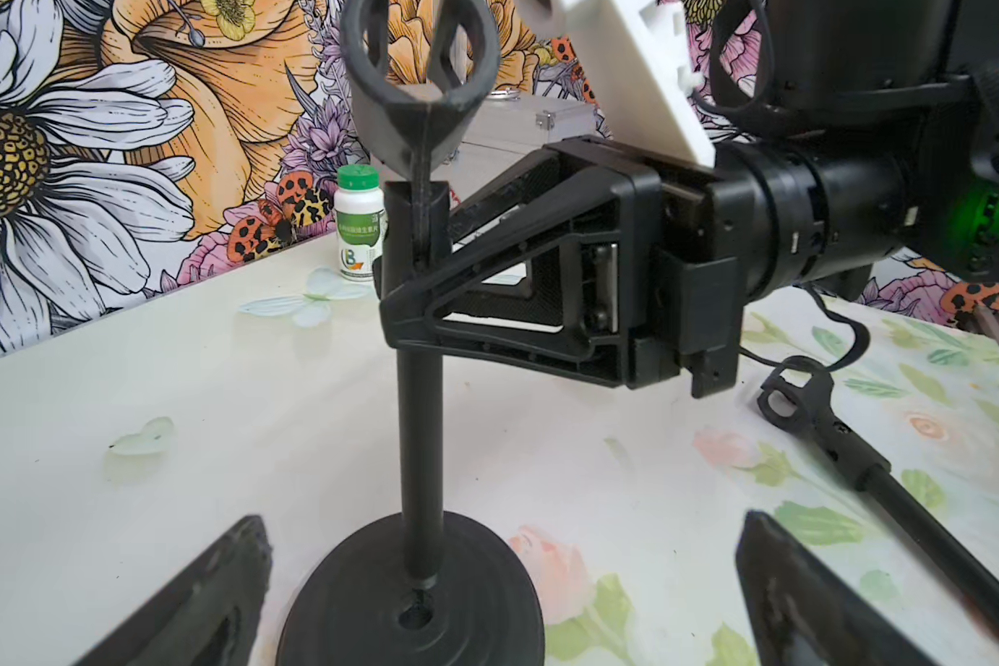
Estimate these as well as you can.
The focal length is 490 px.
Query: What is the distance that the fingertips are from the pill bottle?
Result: 42.6 cm
